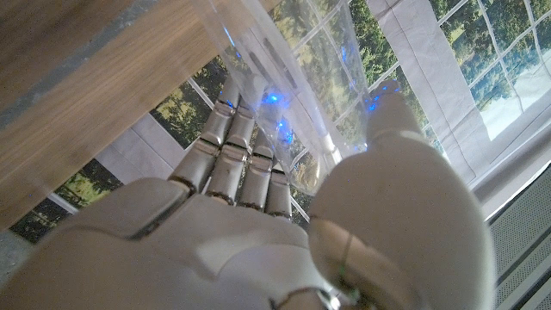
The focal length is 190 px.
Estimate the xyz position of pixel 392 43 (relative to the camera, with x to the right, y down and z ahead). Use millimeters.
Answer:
(296, -286, 503)

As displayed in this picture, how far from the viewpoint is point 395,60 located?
0.513 metres

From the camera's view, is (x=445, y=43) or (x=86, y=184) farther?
(x=445, y=43)

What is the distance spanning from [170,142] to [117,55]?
0.257 metres

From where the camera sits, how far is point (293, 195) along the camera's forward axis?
53.7cm

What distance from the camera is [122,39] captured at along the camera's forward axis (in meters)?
0.197

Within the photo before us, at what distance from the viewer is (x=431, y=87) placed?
54.4 centimetres

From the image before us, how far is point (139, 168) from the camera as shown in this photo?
1.464ft

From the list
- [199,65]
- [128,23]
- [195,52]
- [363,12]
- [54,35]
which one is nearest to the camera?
[54,35]

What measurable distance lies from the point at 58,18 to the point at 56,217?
493 millimetres

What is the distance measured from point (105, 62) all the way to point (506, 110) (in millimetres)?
983

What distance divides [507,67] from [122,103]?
3.233 ft

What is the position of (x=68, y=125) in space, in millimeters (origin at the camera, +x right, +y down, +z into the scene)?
(-274, -44, 251)

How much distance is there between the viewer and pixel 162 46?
256 millimetres

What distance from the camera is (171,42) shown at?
264 millimetres

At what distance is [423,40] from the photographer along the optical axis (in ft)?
1.696

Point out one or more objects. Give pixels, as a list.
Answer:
- transparent bottle [284,82]

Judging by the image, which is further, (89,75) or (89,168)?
(89,168)
